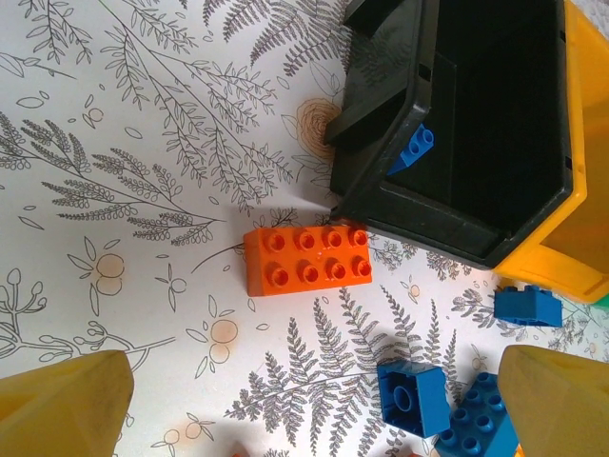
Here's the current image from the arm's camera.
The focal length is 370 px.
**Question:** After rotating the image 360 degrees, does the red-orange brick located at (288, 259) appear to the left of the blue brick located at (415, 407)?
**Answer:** Yes

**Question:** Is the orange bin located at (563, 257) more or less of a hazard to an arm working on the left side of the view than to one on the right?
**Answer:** Less

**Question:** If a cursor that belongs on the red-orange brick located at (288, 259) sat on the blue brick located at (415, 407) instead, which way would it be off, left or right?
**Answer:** Right

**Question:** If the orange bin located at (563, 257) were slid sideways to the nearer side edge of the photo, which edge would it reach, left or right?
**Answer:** Right

